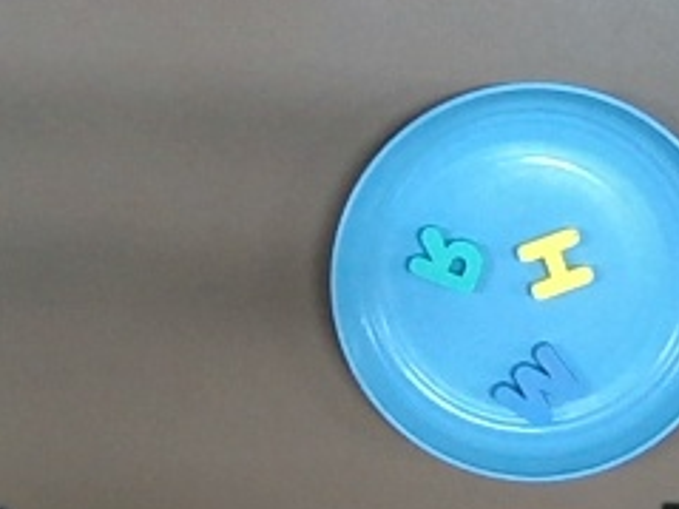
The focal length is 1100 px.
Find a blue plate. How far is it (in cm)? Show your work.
Location: (535, 260)
Edges: (534, 83), (534, 479)
Size in the image = 479 - 83 = 396 px
True size ≈ 19.6 cm
Depth = focal length × true size / size in the image = 1100 × 19.6 / 396 = 54.4 cm
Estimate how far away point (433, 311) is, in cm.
55.3
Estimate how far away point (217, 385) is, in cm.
56.9
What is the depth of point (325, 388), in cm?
56.6
